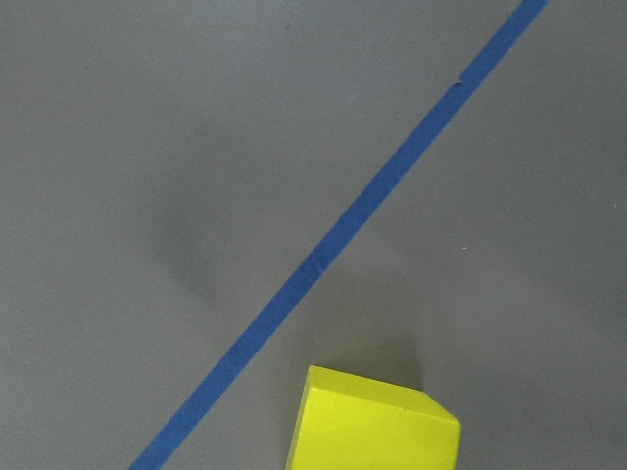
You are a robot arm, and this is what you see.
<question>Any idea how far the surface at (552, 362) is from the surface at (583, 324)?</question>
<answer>My estimate is 0.9 inches.</answer>
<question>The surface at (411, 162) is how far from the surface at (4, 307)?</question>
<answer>approx 7.6 inches</answer>
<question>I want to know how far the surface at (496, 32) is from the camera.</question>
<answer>Roughly 8.6 inches from the viewpoint.</answer>
